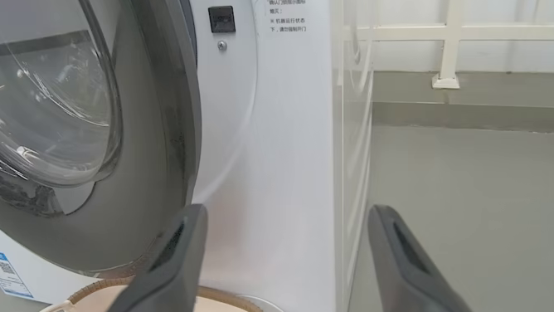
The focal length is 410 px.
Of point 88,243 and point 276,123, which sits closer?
point 276,123

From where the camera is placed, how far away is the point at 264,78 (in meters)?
0.359

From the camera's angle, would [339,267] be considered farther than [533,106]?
No

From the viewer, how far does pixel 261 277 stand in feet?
1.605

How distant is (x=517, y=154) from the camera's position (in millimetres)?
1013

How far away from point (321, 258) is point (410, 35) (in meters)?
0.963

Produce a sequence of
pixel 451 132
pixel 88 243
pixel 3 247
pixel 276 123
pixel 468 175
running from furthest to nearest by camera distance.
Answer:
pixel 451 132 → pixel 468 175 → pixel 3 247 → pixel 88 243 → pixel 276 123

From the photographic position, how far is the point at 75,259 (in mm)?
469

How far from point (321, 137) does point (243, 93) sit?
0.281ft

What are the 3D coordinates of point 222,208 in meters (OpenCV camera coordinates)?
(-0.062, 0.059, 0.449)

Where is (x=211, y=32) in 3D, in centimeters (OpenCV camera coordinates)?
(-6.0, -11.0, 37.3)

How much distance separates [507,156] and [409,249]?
42.05 inches

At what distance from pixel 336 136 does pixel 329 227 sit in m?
0.103

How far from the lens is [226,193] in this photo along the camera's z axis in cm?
43.7

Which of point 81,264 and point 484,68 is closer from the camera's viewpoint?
point 81,264

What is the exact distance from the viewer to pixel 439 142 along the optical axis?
1101 millimetres

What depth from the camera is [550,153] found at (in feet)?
3.276

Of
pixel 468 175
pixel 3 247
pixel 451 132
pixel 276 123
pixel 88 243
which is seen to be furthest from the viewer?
pixel 451 132

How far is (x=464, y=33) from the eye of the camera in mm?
1172

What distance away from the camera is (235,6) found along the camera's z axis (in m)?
0.354

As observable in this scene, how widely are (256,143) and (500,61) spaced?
1151 mm

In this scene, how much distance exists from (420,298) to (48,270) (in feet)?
2.254

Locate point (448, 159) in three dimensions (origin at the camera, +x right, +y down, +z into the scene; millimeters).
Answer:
(426, 10, 1021)
